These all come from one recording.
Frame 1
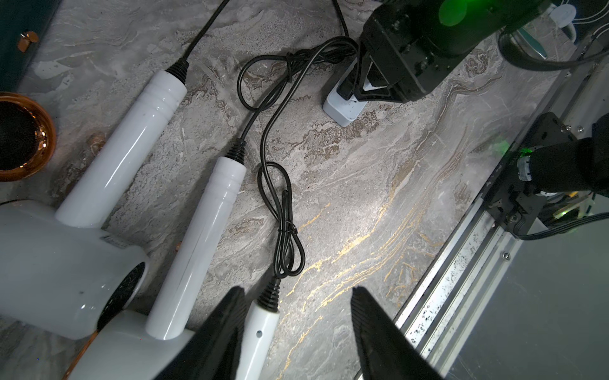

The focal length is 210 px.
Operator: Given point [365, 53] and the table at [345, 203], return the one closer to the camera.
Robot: point [365, 53]
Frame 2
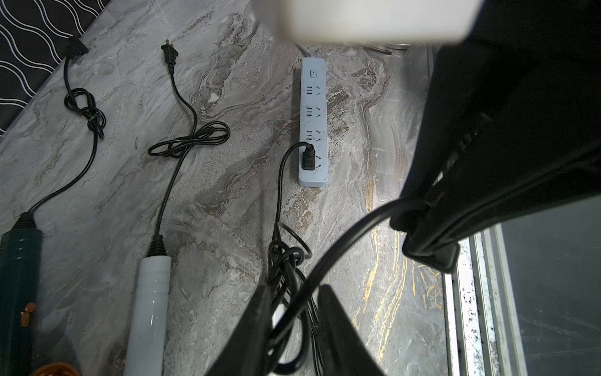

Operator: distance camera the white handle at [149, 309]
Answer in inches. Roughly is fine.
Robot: 9 inches
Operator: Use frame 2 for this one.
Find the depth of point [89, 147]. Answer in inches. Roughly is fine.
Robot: 13 inches
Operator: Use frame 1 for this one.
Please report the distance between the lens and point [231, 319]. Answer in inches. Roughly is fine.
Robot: 3 inches
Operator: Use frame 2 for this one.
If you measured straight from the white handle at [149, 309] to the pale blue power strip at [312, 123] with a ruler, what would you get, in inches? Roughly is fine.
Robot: 12 inches
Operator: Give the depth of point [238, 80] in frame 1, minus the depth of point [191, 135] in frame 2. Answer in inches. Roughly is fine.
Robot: -4 inches
